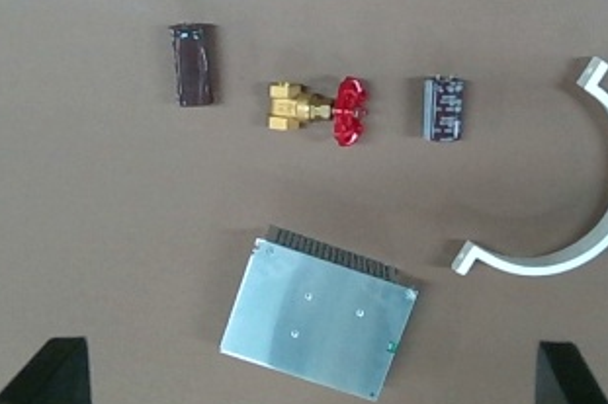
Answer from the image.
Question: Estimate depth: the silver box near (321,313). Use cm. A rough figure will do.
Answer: 58 centimeters

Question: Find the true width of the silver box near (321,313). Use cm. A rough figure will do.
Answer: 13 centimeters

